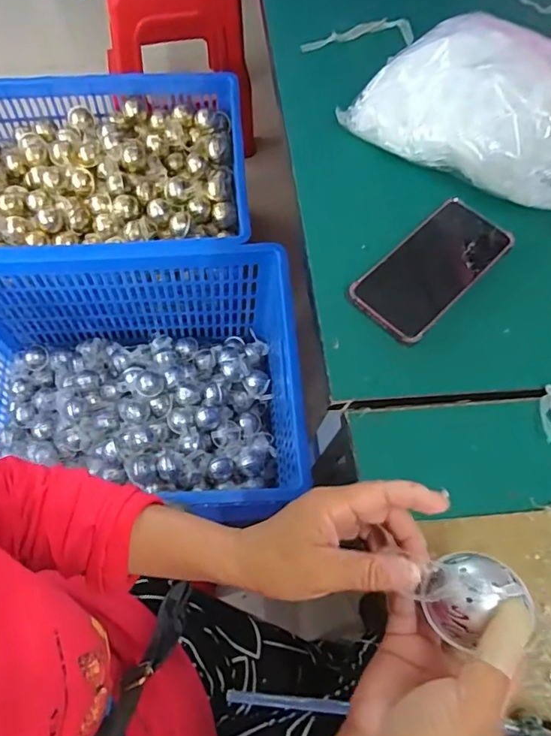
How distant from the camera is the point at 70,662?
239mm

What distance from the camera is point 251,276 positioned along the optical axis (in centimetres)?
101.2

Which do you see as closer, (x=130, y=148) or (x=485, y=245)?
(x=485, y=245)

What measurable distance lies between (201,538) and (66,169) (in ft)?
3.374

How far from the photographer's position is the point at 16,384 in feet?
3.595

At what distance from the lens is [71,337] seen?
117.8cm

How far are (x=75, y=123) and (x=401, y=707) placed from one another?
4.149 feet

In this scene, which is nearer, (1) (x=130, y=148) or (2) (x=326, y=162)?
(2) (x=326, y=162)

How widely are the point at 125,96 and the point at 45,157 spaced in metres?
0.238

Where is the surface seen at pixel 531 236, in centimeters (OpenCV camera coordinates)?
(25.8, -13.6, 54.3)

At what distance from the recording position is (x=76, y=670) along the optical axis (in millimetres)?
241

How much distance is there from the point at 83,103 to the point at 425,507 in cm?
121.2

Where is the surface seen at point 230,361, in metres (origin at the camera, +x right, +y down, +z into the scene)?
(-0.109, -0.017, 1.139)

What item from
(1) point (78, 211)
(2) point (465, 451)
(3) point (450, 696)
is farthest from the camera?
(1) point (78, 211)

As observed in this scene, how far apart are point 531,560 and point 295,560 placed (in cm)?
21.4

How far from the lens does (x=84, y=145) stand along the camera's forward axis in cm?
110.3

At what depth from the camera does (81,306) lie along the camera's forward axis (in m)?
1.050

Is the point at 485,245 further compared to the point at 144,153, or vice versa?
the point at 144,153

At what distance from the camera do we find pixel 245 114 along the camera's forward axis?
60.52 inches

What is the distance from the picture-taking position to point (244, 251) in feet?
3.110

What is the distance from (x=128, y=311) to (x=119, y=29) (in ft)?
2.506

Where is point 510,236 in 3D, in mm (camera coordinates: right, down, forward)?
(235, -134, 536)

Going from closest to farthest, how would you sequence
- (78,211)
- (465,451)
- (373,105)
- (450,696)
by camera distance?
(450,696), (465,451), (373,105), (78,211)
